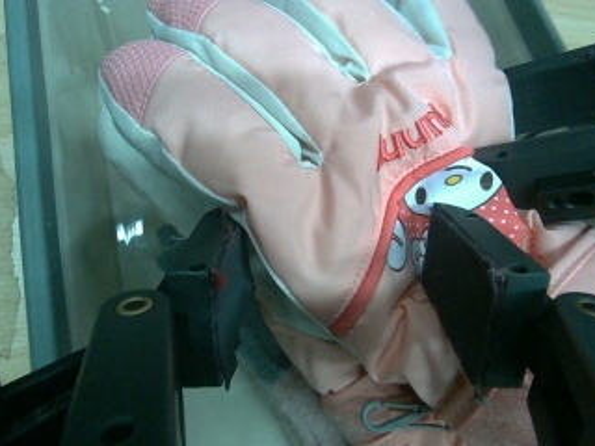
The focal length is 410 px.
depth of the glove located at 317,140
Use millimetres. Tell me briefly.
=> About 84 mm.
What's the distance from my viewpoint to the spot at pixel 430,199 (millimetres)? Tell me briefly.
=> Around 90 mm.
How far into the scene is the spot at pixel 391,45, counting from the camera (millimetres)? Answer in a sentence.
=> I'd estimate 92 mm.
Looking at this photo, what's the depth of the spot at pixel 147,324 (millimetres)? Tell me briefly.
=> Maybe 61 mm.
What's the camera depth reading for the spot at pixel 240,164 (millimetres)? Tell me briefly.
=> Roughly 80 mm.
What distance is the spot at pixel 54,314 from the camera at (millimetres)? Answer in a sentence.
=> That's 85 mm.
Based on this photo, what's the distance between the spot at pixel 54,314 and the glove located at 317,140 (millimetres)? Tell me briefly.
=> Straight line: 66 mm.
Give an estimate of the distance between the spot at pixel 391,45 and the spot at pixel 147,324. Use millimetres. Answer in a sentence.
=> That's roughly 77 mm.
